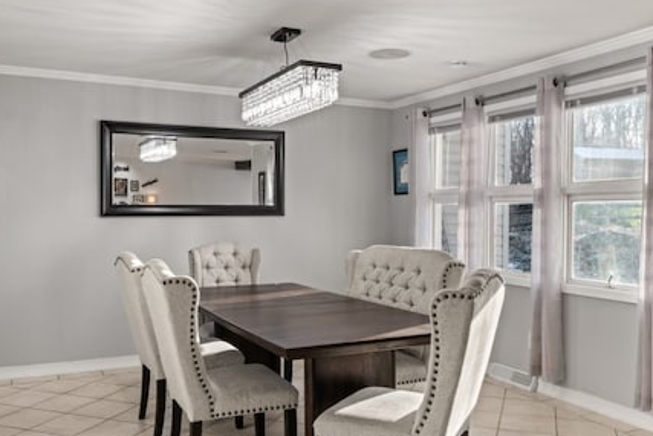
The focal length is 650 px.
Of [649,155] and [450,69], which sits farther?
[450,69]

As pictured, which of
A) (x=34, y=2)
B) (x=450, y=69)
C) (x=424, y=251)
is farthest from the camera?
(x=450, y=69)

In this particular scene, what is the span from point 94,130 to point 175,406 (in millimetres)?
2791

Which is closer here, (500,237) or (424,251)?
(424,251)

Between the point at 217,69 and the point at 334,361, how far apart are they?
2778mm

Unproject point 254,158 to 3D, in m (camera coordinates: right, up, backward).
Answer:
(-0.65, 0.54, -5.91)

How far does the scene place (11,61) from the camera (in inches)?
187

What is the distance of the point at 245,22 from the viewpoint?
12.3 feet

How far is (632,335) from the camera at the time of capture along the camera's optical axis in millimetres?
4054

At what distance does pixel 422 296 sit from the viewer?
394cm

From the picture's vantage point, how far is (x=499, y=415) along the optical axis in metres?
4.19

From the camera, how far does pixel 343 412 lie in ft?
8.77

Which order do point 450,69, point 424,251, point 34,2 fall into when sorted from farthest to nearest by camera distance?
point 450,69, point 424,251, point 34,2

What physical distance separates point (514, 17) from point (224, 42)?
1.77 m

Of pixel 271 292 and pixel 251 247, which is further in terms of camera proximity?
pixel 251 247

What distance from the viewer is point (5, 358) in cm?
493

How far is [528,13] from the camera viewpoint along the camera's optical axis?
3.61 m

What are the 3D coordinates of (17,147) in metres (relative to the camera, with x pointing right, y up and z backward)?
(-2.36, 0.54, -4.95)

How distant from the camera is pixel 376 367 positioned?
3159 mm

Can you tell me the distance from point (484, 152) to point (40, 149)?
3.48 meters

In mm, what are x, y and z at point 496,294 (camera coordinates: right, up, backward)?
(655, -296, -2539)

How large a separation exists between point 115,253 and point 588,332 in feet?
11.8

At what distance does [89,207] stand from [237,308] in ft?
6.96
